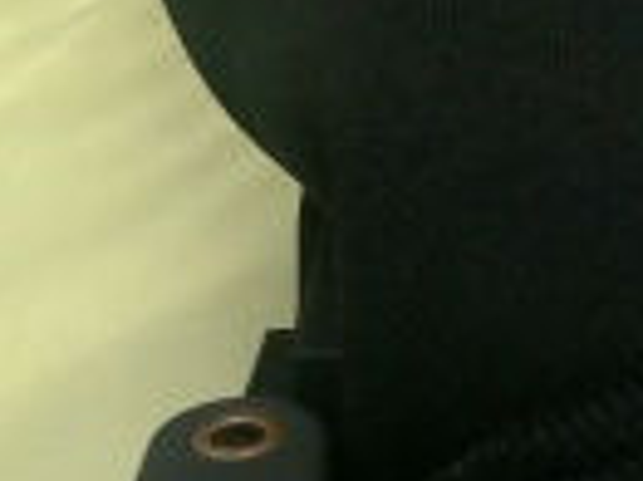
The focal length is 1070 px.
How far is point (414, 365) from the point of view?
0.072m

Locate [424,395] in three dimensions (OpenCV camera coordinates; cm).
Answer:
(0.7, 1.0, 7.1)

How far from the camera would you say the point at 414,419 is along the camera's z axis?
0.236ft

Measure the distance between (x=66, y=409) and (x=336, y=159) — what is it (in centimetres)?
17.9

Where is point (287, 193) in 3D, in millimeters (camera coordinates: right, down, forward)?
(-7, -11, 253)

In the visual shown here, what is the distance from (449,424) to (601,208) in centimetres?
1.8

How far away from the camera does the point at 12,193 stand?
0.871ft

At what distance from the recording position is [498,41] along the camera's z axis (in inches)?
2.68

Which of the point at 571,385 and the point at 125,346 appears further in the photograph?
the point at 125,346

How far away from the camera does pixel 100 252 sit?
0.837 feet

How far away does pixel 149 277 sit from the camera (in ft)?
0.821

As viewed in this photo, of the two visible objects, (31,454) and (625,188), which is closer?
(625,188)

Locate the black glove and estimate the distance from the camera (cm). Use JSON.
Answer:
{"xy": [596, 159], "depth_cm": 6.6}

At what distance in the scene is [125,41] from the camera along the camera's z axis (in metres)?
0.278

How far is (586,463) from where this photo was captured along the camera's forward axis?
63 mm
